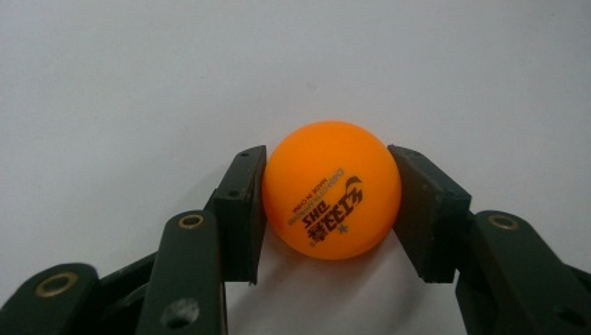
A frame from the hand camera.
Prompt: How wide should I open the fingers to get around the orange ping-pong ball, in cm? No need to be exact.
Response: 3 cm

